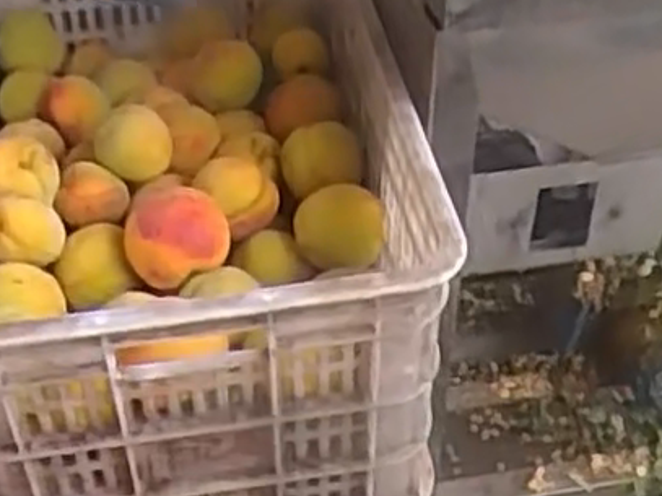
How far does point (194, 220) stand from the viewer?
2.570 ft

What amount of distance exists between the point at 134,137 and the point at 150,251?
134mm

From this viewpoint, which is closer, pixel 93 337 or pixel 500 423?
pixel 93 337

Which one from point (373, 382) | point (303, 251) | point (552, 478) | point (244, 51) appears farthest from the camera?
point (552, 478)

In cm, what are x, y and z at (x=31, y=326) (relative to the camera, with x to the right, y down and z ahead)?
(-17.4, 4.5, 61.7)

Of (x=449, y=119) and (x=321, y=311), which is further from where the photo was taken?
(x=449, y=119)

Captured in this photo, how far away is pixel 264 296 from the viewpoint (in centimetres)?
63.2

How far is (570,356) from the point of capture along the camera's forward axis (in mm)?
1248

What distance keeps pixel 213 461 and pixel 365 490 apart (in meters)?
0.121

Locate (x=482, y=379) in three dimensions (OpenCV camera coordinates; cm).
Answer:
(17.8, 15.5, 126.7)

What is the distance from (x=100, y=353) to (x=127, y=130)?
25.6cm

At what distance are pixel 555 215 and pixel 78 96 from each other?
0.428 metres

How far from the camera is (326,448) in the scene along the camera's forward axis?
0.758 meters

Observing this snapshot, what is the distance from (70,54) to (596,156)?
52.2 cm

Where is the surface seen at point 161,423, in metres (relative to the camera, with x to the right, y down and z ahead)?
(-0.113, 0.117, 0.711)

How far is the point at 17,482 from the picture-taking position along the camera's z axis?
72.8 cm

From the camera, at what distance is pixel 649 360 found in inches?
45.83

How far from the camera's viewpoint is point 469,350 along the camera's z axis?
130.1 centimetres

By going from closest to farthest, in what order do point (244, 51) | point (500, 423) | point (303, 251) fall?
point (303, 251)
point (244, 51)
point (500, 423)

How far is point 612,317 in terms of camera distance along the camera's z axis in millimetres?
1203

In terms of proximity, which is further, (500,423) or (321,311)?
(500,423)

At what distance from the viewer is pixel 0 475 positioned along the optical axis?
720mm

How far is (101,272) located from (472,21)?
1.076 feet
